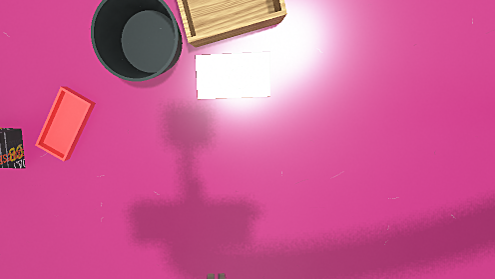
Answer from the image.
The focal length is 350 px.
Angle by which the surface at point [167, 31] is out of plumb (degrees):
90 degrees
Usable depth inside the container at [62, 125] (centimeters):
1.1cm
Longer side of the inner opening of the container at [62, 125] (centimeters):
7.0cm
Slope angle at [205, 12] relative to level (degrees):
0 degrees
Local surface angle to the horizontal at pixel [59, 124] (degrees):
0 degrees
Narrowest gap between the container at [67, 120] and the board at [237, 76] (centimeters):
11.8cm
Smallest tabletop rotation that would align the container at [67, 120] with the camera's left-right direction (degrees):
59 degrees
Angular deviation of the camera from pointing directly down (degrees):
10 degrees
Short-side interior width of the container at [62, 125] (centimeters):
3.2cm
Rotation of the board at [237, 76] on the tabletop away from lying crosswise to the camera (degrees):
1 degree
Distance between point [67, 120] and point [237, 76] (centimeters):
20.0cm
